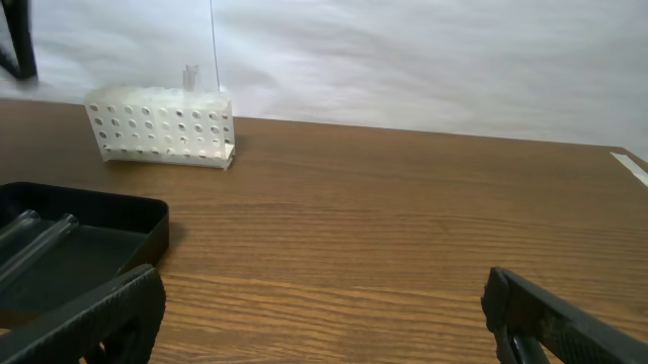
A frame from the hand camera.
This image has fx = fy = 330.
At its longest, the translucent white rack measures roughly 7 inches.
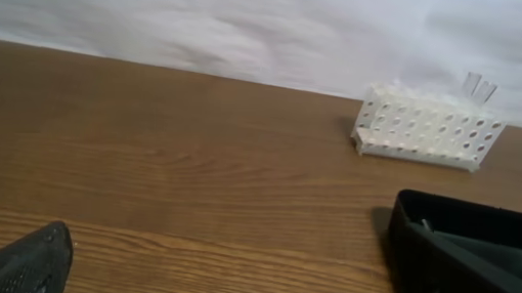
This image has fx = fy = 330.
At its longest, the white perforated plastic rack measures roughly 8 inches.
